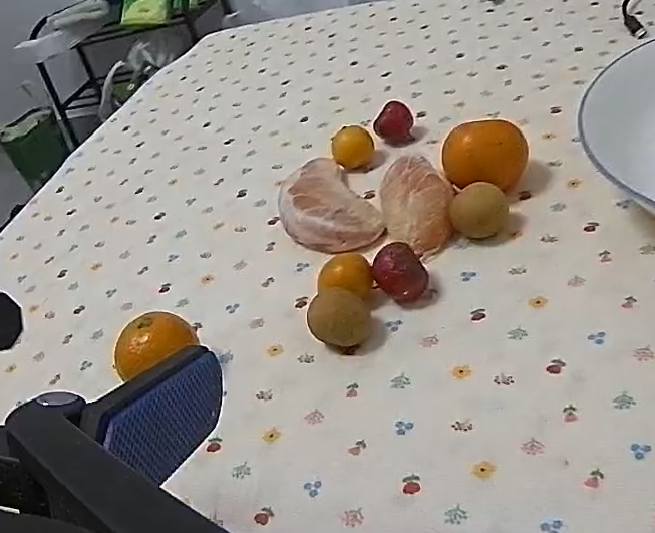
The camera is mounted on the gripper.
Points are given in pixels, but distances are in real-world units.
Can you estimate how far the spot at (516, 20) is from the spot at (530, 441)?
396mm
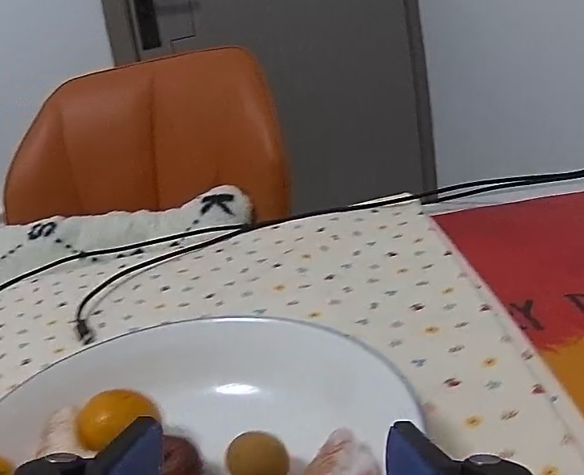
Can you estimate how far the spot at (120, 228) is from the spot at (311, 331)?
582mm
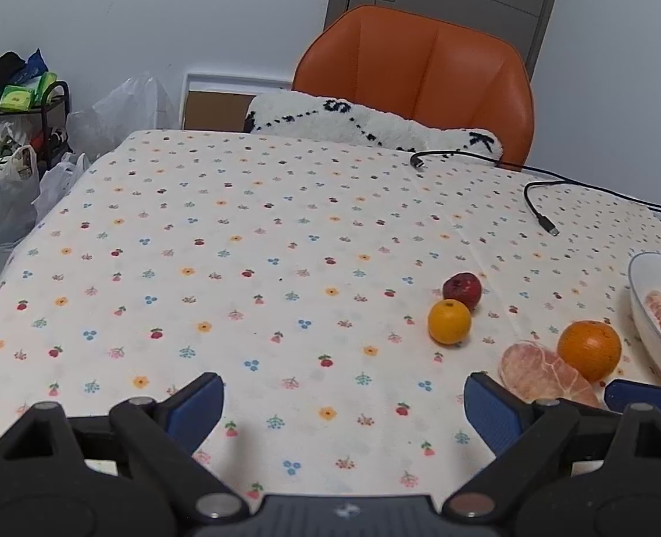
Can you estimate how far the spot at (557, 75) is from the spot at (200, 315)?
1691mm
